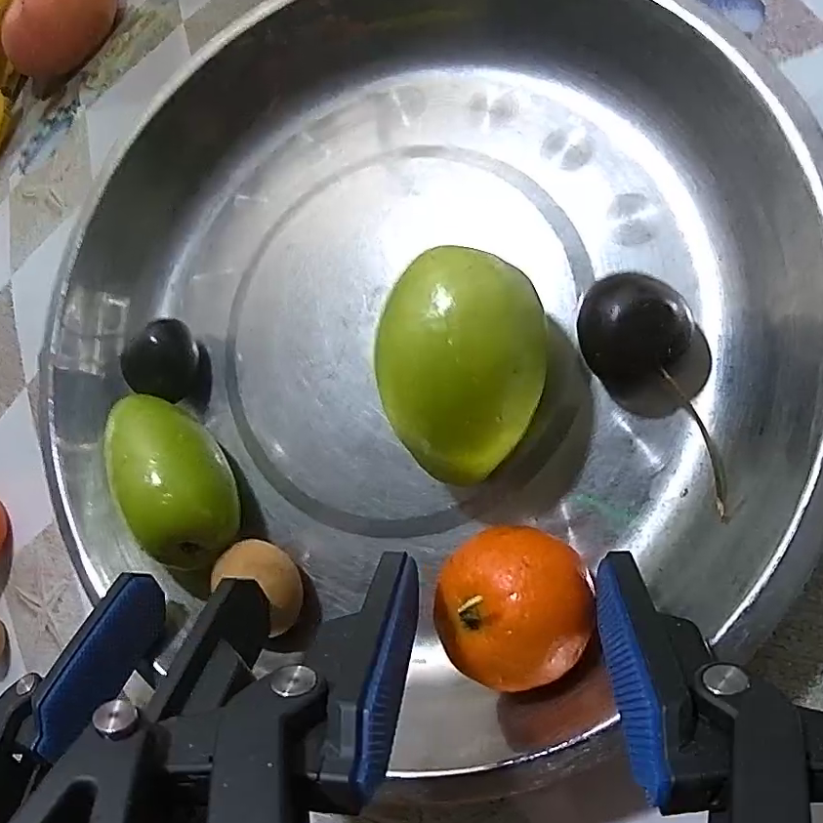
(1) Can you estimate how wide the mandarin at pixel (x=513, y=607) actually is?
1. 13 mm 2. 20 mm 3. 31 mm 4. 8 mm
Solution: 3
(2) How far is the mandarin at pixel (x=513, y=607) from me, looking through this camera?
1. 57 mm 2. 31 mm 3. 189 mm 4. 103 mm
Solution: 4
